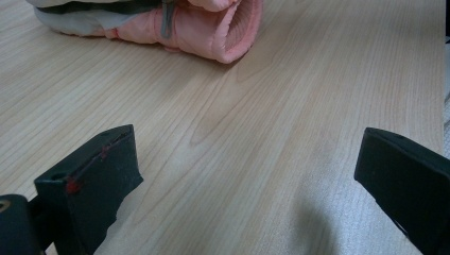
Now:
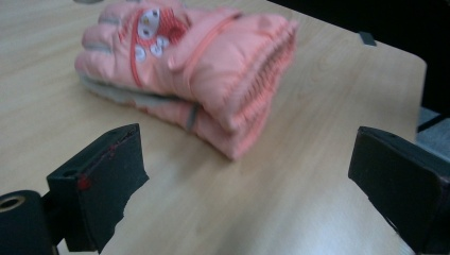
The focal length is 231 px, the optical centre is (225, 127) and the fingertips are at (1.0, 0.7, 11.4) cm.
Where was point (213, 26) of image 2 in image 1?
out of view
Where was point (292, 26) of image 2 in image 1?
out of view
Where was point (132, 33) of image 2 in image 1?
out of view
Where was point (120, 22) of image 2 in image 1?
out of view
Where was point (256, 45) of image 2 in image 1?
out of view
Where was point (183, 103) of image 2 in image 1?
[156, 7]
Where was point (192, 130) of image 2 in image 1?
[172, 40]
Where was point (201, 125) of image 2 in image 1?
[179, 28]
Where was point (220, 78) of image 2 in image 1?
out of view
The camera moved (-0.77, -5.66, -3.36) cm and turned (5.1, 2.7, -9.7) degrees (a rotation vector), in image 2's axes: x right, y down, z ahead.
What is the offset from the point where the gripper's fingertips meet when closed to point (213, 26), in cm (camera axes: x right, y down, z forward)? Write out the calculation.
Match in image 1: out of view, so can't triangulate
Depth by eye ≈ 17.9 cm
Right of the camera = (x − centre x) × depth ÷ focal length = (213 − 225) × 17.9 ÷ 231 = -0.9 cm
Down from the camera = (y − centre y) × depth ÷ focal length = (26 − 127) × 17.9 ÷ 231 = -7.8 cm
From the fingertips = (right, down, depth) − fingertips = (-0.9, -7.8, 17.9) − (1.0, 0.7, 11.4) = (-1.9, -8.5, 6.5) cm
Would the fingertips close on that exact spot? no
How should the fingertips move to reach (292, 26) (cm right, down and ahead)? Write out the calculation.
Match in image 1: out of view, so can't triangulate
Depth by eye ≈ 18.3 cm
Right of the camera = (x − centre x) × depth ÷ focal length = (292 − 225) × 18.3 ÷ 231 = 5.3 cm
Down from the camera = (y − centre y) × depth ÷ focal length = (26 − 127) × 18.3 ÷ 231 = -8.0 cm
From the fingertips = (right, down, depth) − fingertips = (5.3, -8.0, 18.3) − (1.0, 0.7, 11.4) = (4.3, -8.7, 6.9) cm
Would the fingertips close on that exact spot? no
